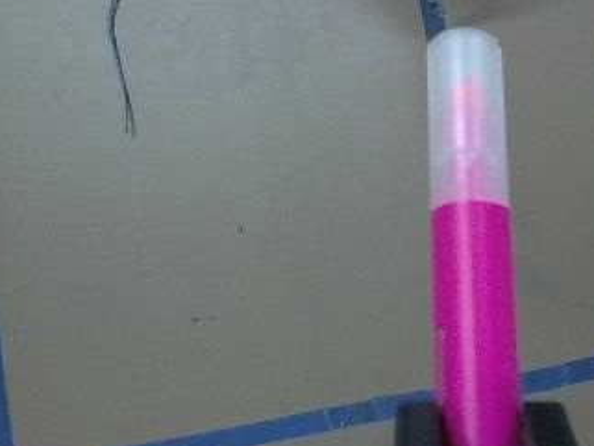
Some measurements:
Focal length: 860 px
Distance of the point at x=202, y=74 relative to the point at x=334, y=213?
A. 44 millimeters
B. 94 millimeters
B
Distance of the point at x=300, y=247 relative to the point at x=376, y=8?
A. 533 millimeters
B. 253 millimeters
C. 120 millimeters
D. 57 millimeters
C
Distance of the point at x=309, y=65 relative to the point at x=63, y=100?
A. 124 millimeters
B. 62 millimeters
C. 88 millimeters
A
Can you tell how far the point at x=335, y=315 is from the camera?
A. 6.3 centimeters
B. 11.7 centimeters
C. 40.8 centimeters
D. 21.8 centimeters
C
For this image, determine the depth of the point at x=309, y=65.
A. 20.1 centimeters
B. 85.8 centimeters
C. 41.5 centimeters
C
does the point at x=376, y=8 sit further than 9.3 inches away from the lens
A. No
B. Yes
B
